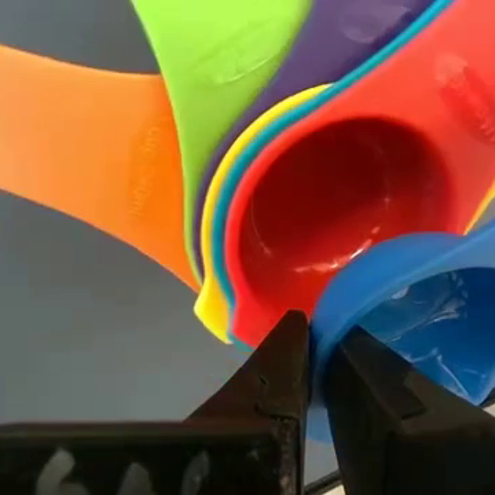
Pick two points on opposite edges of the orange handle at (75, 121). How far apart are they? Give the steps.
True span ≈ 3.9 cm
Endpoints: (37, 201), (100, 70)
Span in pixels = √((100 - 37)² + (201 - 70)²) = 145 px
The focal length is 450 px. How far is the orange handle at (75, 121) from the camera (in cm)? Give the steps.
Distance = focal length × true span / span in pixels = 450 × 3.9 / 145 = 12.1 cm
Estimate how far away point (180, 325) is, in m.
0.190
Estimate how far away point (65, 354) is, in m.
0.178
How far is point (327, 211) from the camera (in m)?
0.122
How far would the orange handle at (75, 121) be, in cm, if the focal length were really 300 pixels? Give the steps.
Distance = focal length × true span / span in pixels = 300 × 3.9 / 145 = 8.1 cm
